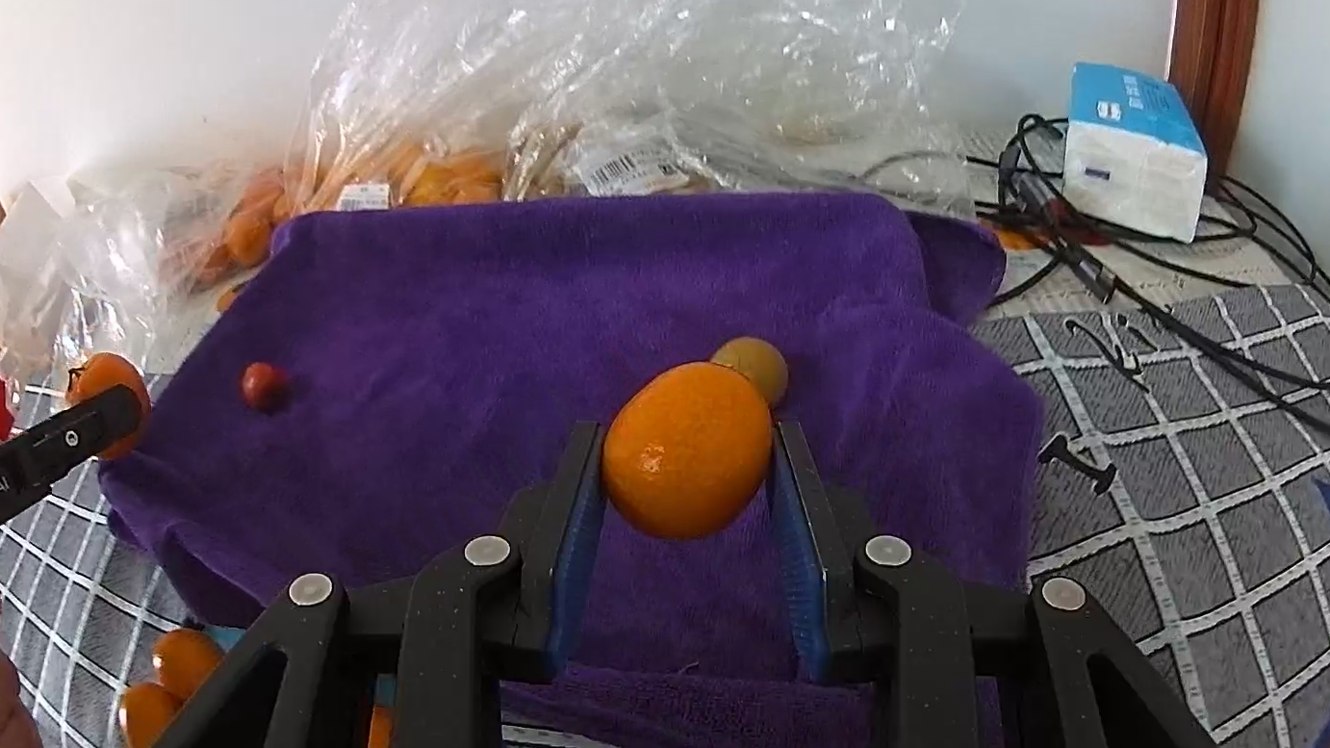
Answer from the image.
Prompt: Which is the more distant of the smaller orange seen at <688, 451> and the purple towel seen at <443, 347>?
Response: purple towel

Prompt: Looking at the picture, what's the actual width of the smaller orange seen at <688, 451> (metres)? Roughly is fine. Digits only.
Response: 0.04

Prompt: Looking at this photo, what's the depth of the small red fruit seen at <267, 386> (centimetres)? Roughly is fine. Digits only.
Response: 22

